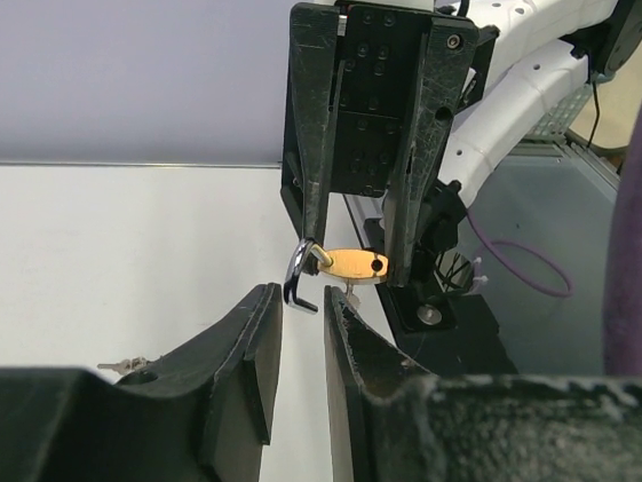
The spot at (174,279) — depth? around 53.5cm
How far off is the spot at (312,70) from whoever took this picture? around 21.0cm
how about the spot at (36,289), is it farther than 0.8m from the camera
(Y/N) N
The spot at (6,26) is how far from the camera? around 57.3cm
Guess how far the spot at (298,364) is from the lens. around 47.7cm
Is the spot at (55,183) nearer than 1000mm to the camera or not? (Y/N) Y
